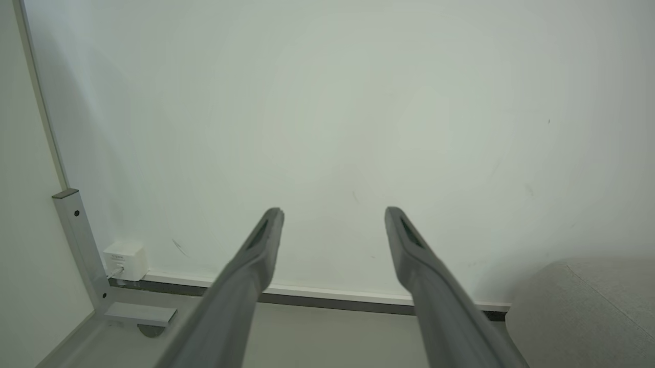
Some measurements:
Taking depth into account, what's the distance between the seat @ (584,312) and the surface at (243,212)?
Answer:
About 74.6 centimetres
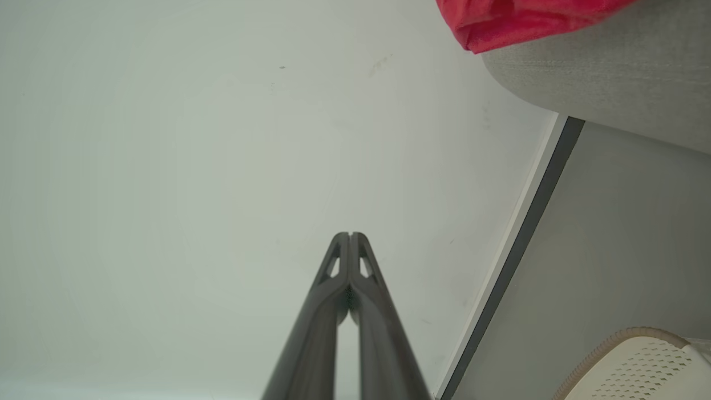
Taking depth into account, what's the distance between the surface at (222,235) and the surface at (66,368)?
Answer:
About 77.5 centimetres
